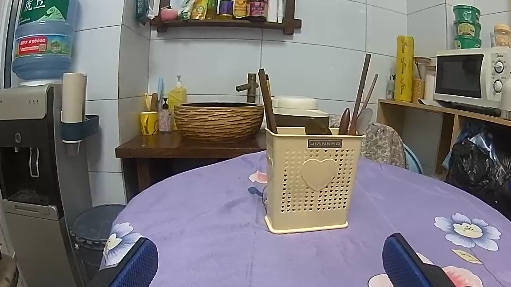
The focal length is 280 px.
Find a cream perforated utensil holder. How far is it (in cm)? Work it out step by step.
Location: (311, 170)
Opposite edges: (267, 180), (354, 181)
Size in pixels = sqrt((354 - 267)^2 + (181 - 180)^2) = 87 px
Real size ≈ 13.6 cm
Distance from the camera = focal length * real size / size in pixels = 280 * 13.6 / 87 = 43.8 cm
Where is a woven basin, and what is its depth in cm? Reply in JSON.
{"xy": [215, 122], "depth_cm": 101.6}
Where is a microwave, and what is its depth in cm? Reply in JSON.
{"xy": [470, 77], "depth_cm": 90.3}
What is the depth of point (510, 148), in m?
0.699
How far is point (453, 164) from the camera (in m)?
0.877
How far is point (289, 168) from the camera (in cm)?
39.5
